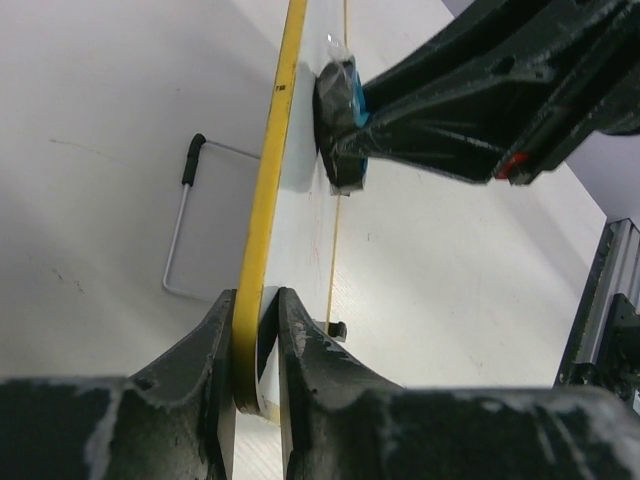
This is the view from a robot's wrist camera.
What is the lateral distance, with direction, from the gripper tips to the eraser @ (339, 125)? Right: 0.038 m
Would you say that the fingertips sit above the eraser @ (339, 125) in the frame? No
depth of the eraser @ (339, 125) 0.201 m
